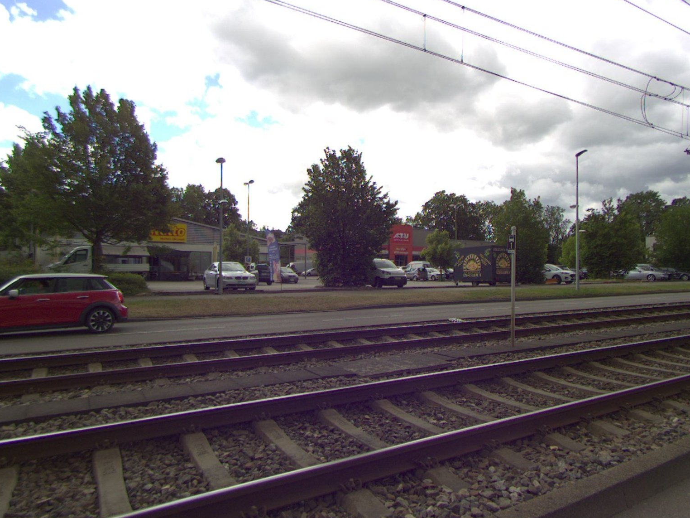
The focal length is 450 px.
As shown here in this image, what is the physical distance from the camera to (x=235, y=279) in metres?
21.3

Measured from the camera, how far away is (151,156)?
68.1ft

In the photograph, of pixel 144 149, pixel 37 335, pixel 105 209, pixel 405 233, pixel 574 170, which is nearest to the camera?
pixel 37 335

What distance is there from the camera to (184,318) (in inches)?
502

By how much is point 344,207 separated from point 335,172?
11.8 ft

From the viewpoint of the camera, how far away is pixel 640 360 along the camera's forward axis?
6.86 m

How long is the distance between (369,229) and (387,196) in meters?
2.09

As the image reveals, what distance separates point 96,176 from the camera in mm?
17287

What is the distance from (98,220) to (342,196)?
15.0 meters

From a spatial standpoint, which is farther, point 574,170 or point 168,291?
point 574,170

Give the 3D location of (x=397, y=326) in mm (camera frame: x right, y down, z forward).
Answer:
(1112, 1391, 9591)

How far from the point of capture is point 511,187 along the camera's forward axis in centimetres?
3633

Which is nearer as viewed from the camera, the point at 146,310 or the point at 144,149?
the point at 146,310

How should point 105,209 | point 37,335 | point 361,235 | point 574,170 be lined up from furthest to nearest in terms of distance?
1. point 574,170
2. point 361,235
3. point 105,209
4. point 37,335

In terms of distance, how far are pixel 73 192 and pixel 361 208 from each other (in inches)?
558

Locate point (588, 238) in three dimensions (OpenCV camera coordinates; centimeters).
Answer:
(2281, -183, 4269)

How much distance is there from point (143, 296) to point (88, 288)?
1.24 m

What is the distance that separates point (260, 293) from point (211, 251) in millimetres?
30454

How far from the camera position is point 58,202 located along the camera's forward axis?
1699cm

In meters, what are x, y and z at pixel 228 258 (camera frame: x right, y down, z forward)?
(-10.16, -0.02, 38.46)

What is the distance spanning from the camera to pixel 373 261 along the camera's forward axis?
27079mm

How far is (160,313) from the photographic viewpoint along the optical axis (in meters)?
14.0
